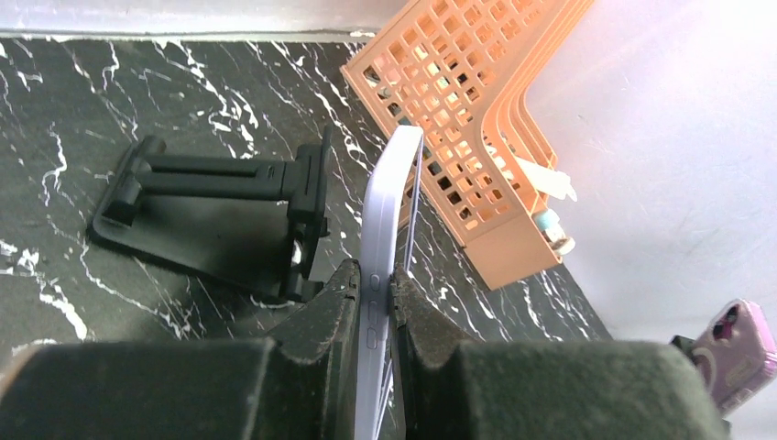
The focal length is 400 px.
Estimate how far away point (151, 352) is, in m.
0.033
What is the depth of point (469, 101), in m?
0.416
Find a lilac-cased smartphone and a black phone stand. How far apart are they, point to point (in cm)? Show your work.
Lilac-cased smartphone: pixel (746, 339), depth ~ 30.0 cm
Black phone stand: pixel (179, 215), depth ~ 22.9 cm
Gap in the image plane ~ 40.8 cm
Depth gap = 30.0 - 22.9 = 7.1 cm
Total distance = sqrt(gap in the image plane**2 + depth gap**2) = sqrt(40.8**2 + 7.1**2) = 41.4 cm
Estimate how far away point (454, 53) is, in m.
0.405
